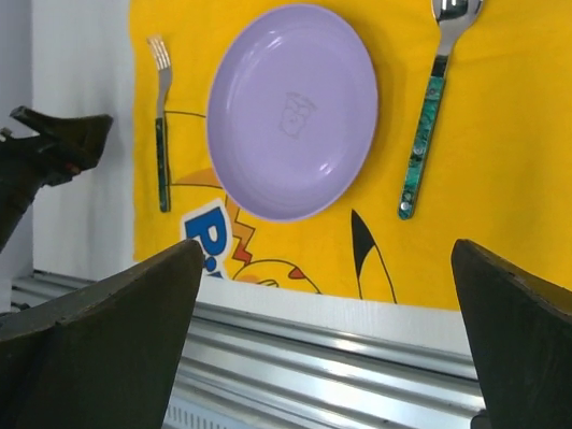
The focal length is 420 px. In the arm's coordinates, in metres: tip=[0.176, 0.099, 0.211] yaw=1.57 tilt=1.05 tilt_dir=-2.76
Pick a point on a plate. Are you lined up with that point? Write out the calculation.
Plate: pixel (291, 110)
Where the gripper would land, going straight down: (473, 228)
Offset right in the picture ≈ -0.169 m
Offset up in the picture ≈ 0.110 m
Picture right, in the arm's axes = (cos(yaw), sin(yaw)) = (cos(1.57), sin(1.57)) = (0.001, 1.000)
Picture up, in the arm's axes = (-sin(yaw), cos(yaw)) = (-1.000, 0.001)
Move = offset right × picture right + offset up × picture up = -0.169 × (0.001, 1.000) + 0.110 × (-1.000, 0.001) = (-0.110, -0.169) m
Target = tip + move = (0.176, 0.099) + (-0.110, -0.169) = (0.066, -0.070) m
Distance to move = √((-0.110)² + (-0.169)²) = 0.202 m
Lined up (within 0.02 m)? 0.202 ≥ 0.02, so no
